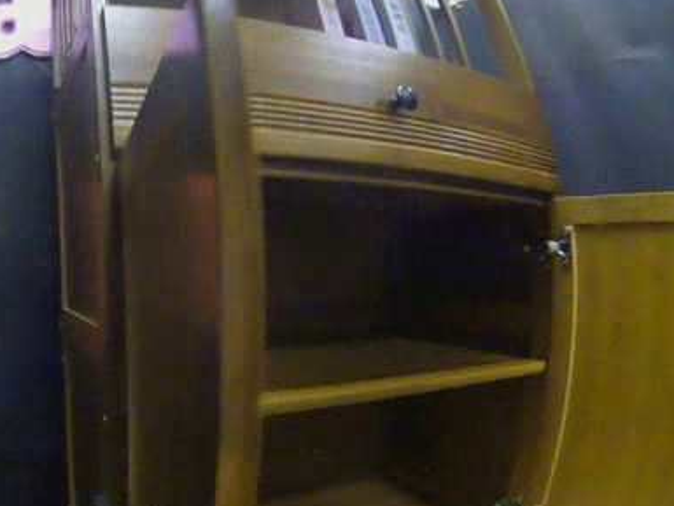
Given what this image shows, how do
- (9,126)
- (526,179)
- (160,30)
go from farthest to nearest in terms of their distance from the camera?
(9,126), (526,179), (160,30)

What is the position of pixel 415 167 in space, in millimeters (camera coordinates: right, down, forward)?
(79, -89, 522)

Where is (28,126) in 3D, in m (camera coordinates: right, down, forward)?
(-0.433, -0.231, 0.729)

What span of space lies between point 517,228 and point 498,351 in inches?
6.95

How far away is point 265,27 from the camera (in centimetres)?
45.4

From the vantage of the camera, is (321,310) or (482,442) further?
(321,310)

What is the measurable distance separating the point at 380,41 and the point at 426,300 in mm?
437

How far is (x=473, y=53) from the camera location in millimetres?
1465

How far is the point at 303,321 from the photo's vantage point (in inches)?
33.30

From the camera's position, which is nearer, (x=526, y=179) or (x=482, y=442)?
(x=526, y=179)

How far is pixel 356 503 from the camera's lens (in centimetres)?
78.6

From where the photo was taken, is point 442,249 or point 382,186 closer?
point 382,186

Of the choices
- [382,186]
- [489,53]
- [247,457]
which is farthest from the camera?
[489,53]

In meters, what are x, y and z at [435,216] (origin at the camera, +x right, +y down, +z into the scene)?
(0.154, -0.065, 0.854)

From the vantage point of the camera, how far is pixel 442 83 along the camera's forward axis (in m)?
0.57

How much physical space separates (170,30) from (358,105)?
0.575ft

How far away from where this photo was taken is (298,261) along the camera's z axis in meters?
0.84

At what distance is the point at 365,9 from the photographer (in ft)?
2.64

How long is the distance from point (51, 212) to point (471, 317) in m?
0.63

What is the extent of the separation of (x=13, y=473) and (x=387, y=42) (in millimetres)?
947

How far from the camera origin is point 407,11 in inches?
33.73

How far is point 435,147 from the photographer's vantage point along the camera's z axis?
21.37 inches

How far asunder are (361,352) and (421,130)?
1.067 ft
